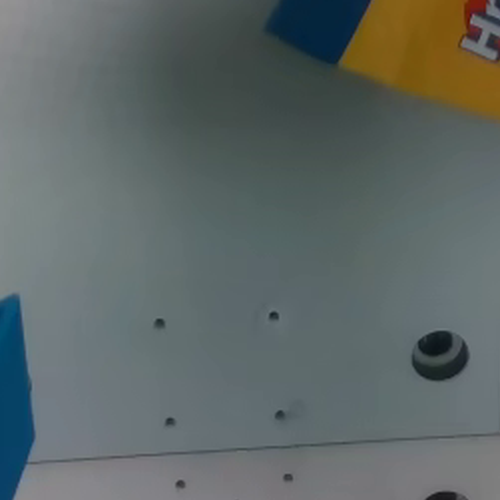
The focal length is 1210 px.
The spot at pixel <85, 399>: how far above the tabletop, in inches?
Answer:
0.0
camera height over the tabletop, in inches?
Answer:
13.4
